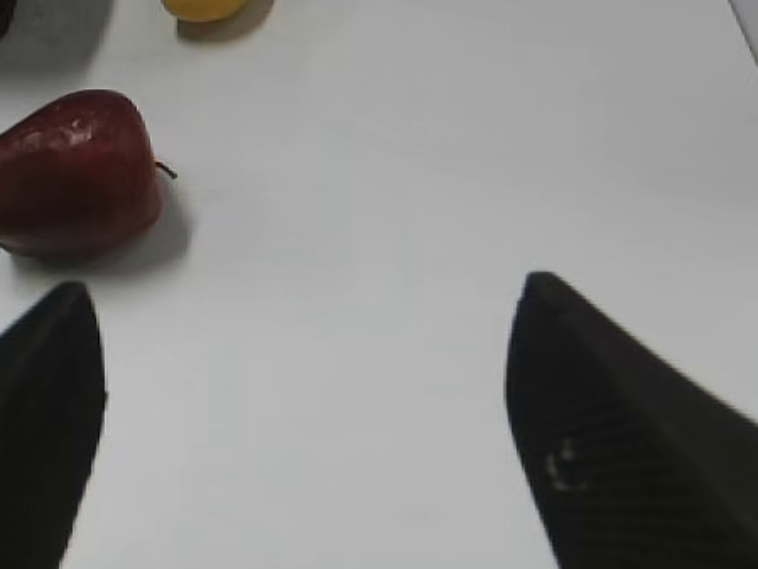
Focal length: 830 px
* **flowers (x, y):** no flowers in view
